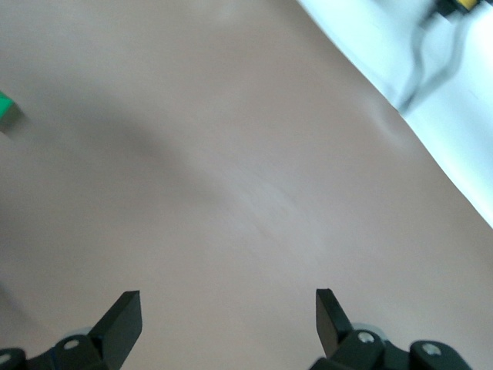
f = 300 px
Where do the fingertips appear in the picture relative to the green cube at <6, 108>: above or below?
In the picture, the fingertips are below the green cube at <6, 108>.

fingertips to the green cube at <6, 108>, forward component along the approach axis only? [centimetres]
Something like 23.8 centimetres.

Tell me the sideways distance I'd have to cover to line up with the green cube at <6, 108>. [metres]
Probably 0.300 metres left.

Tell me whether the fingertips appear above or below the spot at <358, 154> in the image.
In the image, the fingertips are below the spot at <358, 154>.

